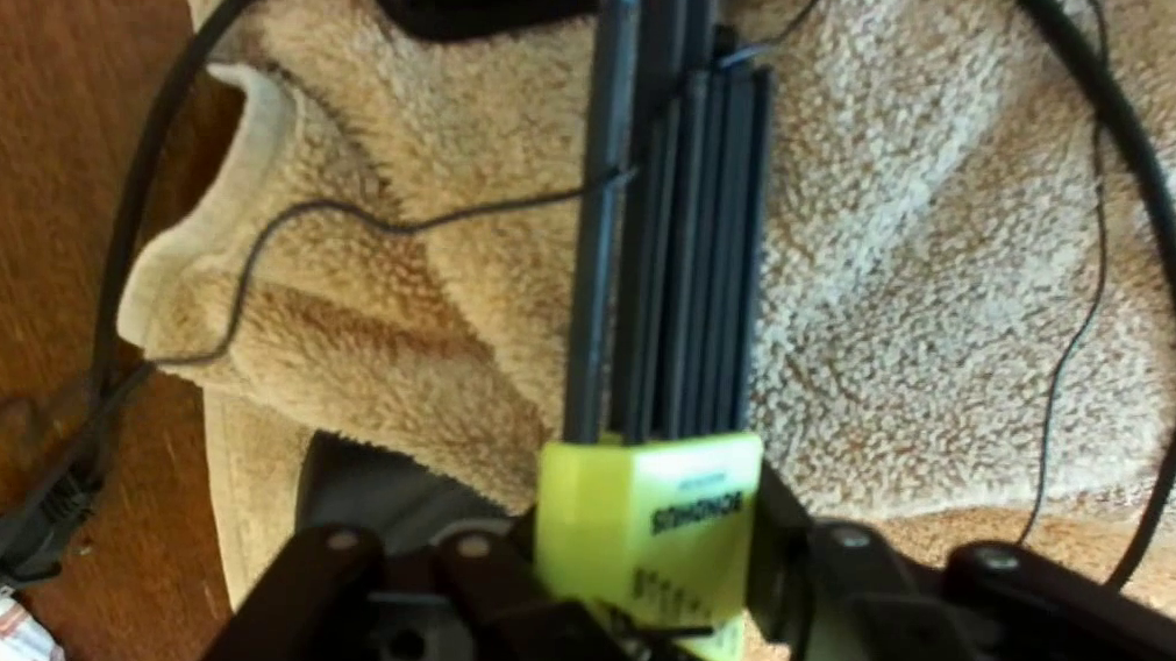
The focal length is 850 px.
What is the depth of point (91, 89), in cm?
19.2
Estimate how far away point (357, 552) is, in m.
0.119
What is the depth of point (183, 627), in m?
0.310
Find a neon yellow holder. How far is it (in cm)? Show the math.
Location: (648, 511)
Endpoints: (648, 443), (648, 628)
Size in the image = 628 − 443 = 185 px
Actual size ≈ 3.0 cm
Distance = focal length × actual size ÷ size in the image = 850 × 3.0 ÷ 185 = 13.8 cm
